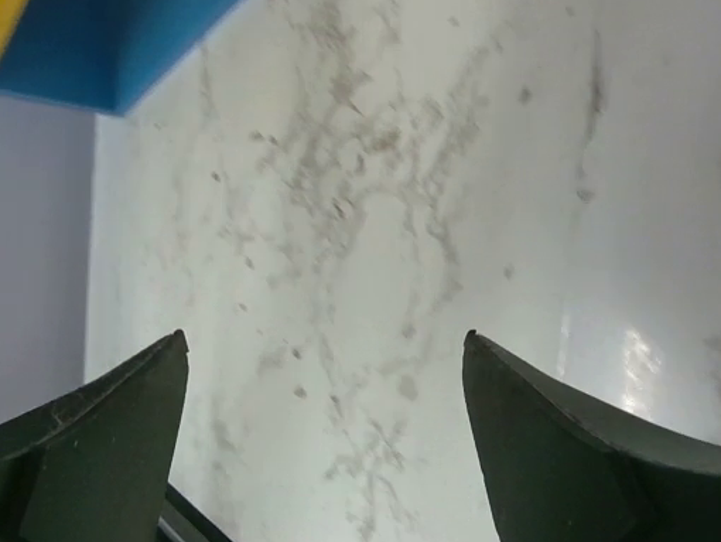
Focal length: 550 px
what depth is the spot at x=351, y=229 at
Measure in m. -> roughly 0.327 m
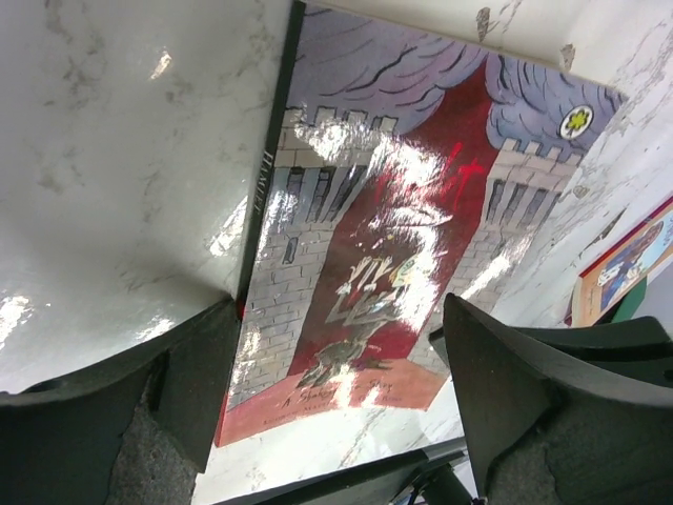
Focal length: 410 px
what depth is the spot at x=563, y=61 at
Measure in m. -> roughly 0.171 m
